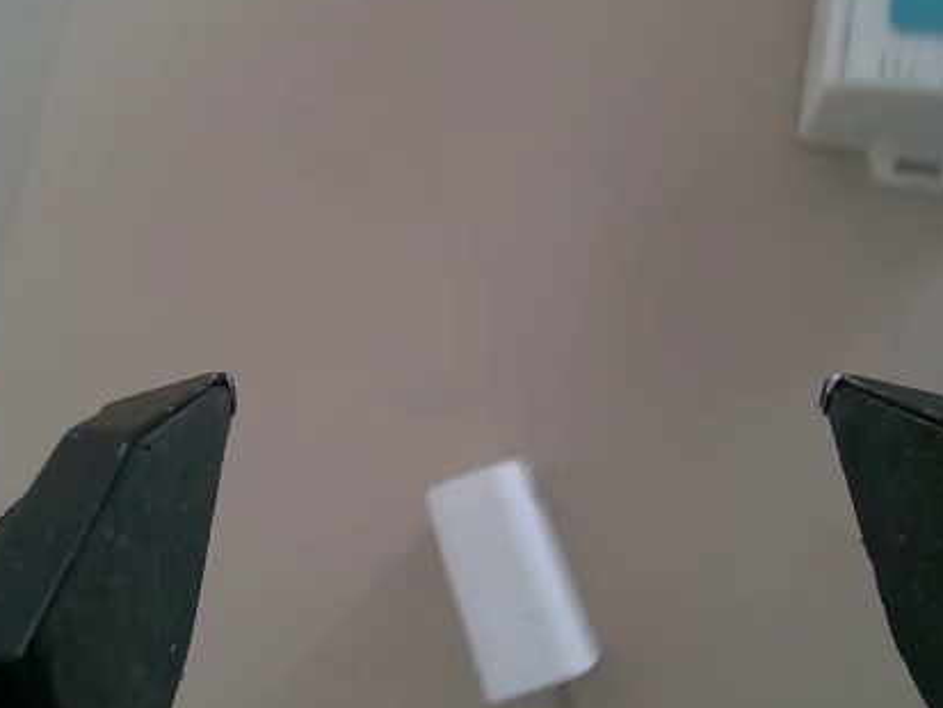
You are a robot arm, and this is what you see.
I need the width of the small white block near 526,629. The width of the small white block near 526,629 is 2.5cm.
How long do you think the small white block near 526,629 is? A ruler laid along the small white block near 526,629 would read about 4.8cm.
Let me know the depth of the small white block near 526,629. Relative to the camera, the small white block near 526,629 sits at a depth of 19.4cm.
